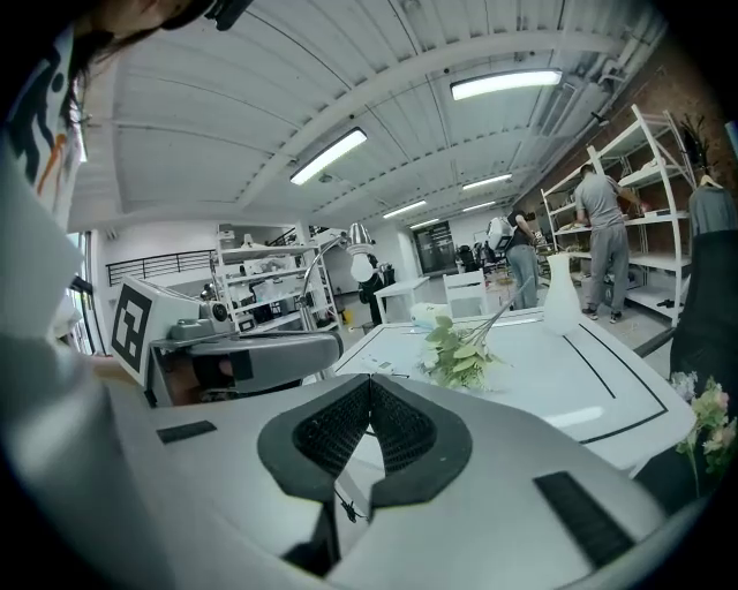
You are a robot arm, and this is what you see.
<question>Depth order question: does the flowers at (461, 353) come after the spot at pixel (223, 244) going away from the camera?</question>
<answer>No</answer>
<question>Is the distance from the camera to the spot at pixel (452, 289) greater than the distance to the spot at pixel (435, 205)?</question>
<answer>No</answer>
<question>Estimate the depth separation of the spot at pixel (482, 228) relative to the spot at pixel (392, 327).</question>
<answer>About 13.7ft</answer>
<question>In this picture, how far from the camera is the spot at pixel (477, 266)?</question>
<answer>About 14.3ft</answer>
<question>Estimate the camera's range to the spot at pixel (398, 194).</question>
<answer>About 13.8ft</answer>
